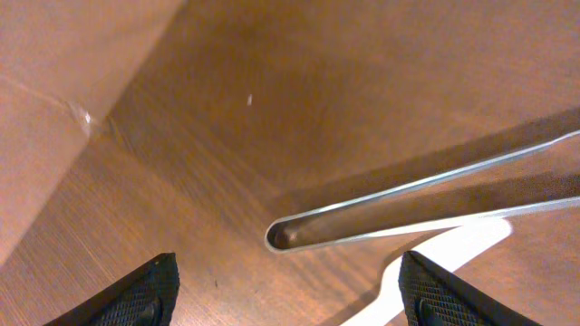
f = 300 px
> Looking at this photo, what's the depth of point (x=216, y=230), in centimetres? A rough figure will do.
24 centimetres
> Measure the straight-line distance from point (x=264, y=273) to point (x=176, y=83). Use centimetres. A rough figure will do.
22 centimetres
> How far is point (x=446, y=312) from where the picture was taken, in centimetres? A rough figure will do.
7 centimetres
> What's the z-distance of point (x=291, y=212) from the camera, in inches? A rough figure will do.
9 inches
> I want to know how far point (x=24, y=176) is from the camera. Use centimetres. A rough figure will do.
32 centimetres
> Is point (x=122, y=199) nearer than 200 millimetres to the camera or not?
no
